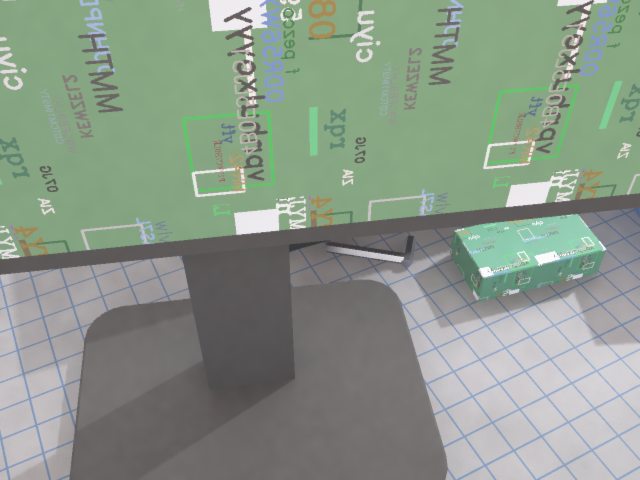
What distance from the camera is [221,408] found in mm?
436

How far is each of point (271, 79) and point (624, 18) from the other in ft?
0.477

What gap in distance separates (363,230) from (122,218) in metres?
0.116

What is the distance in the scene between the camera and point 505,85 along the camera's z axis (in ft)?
0.983

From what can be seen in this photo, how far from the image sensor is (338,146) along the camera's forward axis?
310mm

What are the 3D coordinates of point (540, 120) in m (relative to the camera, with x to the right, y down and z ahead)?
(0.099, -0.054, 0.316)

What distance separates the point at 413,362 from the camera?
1.510ft

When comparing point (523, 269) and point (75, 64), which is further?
point (523, 269)

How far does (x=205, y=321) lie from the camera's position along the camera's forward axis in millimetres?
397

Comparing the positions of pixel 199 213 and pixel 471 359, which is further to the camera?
pixel 471 359

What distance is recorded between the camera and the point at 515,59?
291 mm

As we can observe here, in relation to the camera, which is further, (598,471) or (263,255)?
(598,471)

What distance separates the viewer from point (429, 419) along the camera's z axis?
1.414ft

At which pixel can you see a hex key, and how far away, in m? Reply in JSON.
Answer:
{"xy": [377, 253], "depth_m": 0.533}

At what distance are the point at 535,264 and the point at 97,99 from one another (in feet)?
1.102

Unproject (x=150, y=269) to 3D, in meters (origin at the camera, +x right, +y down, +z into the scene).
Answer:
(-0.129, 0.022, 0.532)

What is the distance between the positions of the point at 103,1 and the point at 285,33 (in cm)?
6.7

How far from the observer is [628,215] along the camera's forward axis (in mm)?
574
